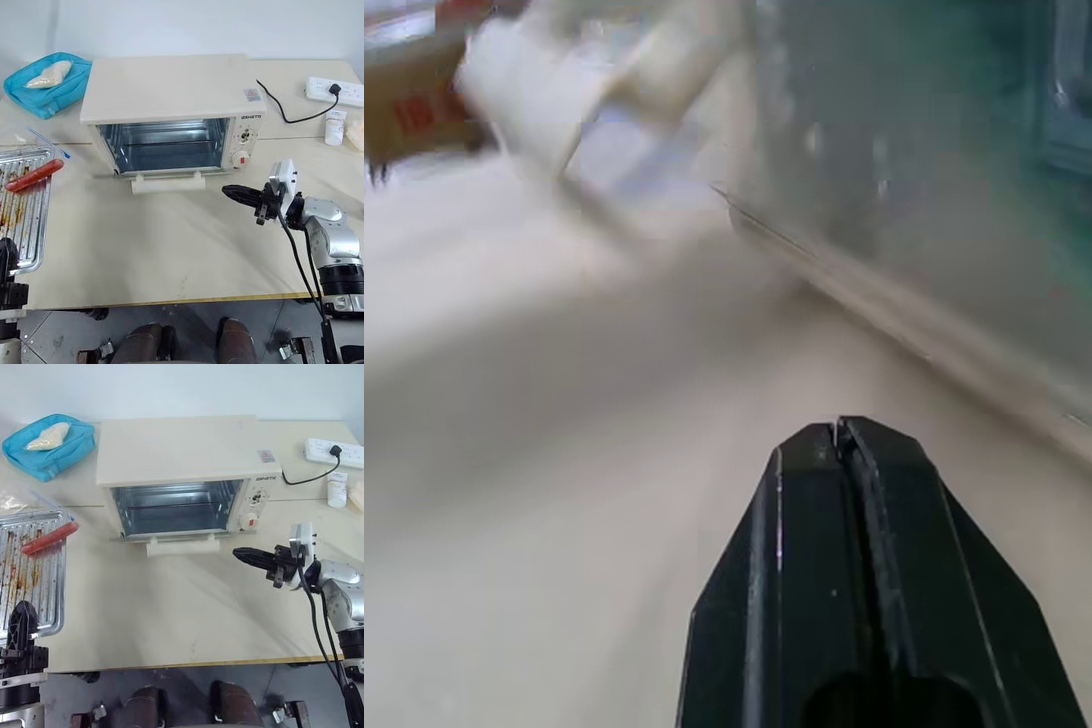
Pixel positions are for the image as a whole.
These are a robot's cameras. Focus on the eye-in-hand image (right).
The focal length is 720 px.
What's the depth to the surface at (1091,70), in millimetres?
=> ~347 mm
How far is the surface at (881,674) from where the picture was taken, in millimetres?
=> ~58 mm
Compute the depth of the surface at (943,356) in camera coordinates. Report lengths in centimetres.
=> ~23 cm
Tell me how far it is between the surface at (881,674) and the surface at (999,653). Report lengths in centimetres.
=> ~1 cm
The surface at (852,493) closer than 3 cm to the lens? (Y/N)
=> N
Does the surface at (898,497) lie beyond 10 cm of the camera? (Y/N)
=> N
